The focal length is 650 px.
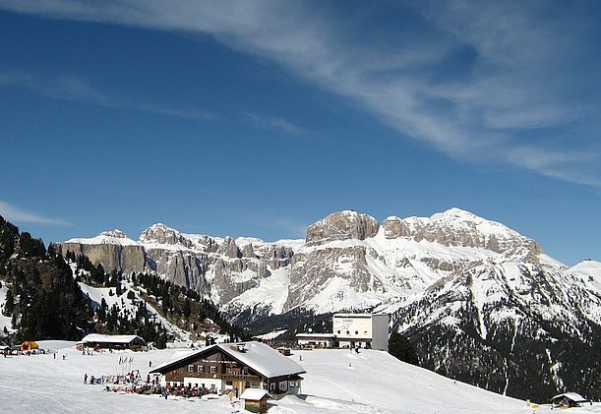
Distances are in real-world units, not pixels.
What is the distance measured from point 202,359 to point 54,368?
17.1 m

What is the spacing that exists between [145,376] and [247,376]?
12918 mm

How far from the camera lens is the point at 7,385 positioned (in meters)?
48.8

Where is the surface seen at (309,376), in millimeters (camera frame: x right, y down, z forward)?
(990, 19447, 74476)

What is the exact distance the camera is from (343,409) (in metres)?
57.0

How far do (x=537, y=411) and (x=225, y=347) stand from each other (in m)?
35.9

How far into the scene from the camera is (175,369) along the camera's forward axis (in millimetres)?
60472

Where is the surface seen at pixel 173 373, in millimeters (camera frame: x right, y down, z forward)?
(-11906, 15588, 60517)

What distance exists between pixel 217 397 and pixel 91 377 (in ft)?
39.9

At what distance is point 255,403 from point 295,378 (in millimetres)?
16284

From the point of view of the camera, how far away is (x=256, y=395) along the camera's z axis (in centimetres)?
4824

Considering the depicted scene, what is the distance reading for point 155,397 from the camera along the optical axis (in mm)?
50573

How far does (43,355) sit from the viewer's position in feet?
255

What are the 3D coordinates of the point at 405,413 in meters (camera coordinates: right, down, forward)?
(9.68, 19.07, 59.88)

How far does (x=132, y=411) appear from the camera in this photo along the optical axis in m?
43.1

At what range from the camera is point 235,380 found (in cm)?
5845

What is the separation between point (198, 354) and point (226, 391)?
178 inches

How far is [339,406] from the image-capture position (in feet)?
189
